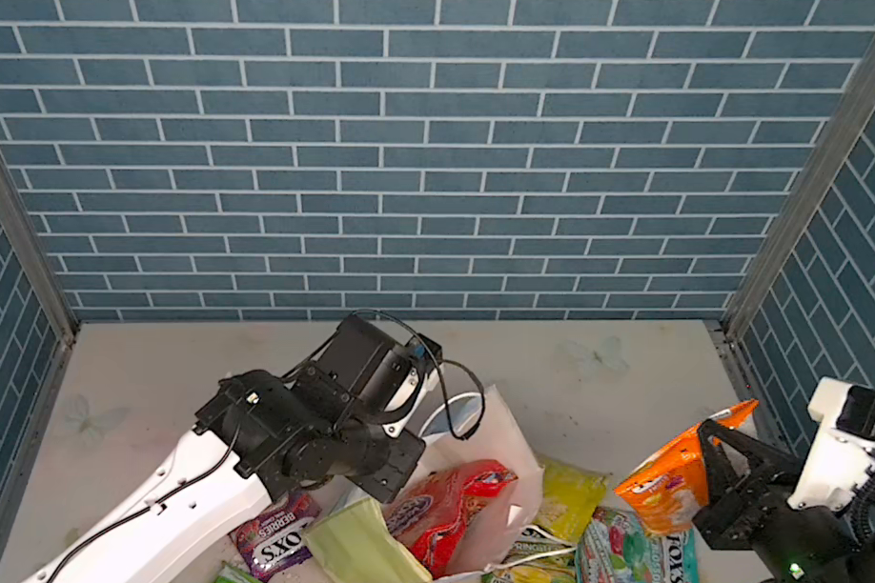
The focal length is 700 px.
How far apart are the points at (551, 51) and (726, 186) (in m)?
0.370
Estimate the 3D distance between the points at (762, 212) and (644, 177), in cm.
21.6
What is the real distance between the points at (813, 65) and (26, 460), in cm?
126.1
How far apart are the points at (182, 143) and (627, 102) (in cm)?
62.2
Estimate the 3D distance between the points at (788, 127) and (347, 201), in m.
0.636
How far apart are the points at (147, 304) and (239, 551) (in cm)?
52.6
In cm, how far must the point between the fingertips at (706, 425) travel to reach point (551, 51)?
57.2
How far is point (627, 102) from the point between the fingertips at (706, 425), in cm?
57.4
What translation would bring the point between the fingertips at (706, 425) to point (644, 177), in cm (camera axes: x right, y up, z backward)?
13.3, 34.5, -47.7
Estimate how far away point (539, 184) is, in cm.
105.4
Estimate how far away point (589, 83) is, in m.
0.937
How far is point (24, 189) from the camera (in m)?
1.056
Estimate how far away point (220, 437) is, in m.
0.472
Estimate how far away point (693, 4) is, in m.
0.861
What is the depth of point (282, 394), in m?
0.494
